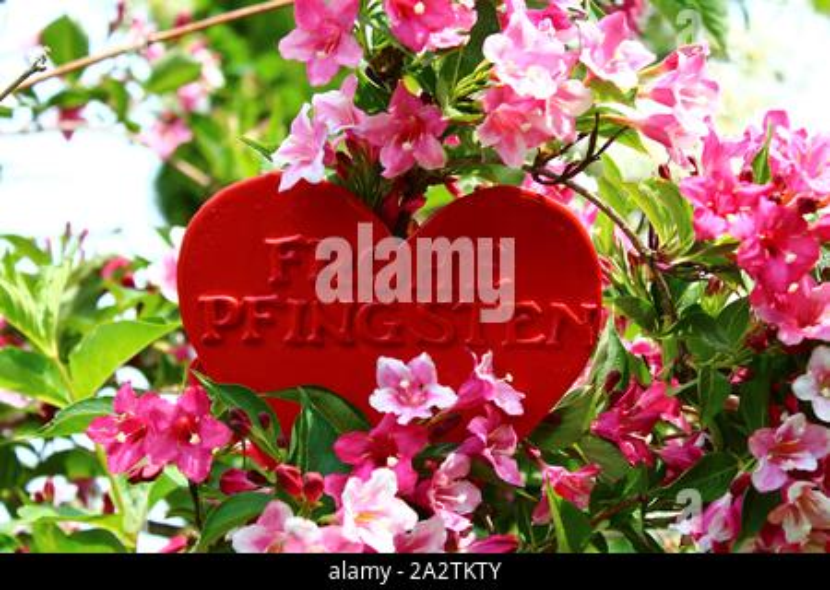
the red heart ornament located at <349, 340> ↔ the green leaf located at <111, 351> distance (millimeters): 230
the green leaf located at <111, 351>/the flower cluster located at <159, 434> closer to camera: flower cluster
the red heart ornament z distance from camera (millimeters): 896
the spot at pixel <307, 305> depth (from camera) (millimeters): 895
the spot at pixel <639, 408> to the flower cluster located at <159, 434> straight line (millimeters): 205
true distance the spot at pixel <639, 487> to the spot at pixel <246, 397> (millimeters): 169
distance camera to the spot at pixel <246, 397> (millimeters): 880
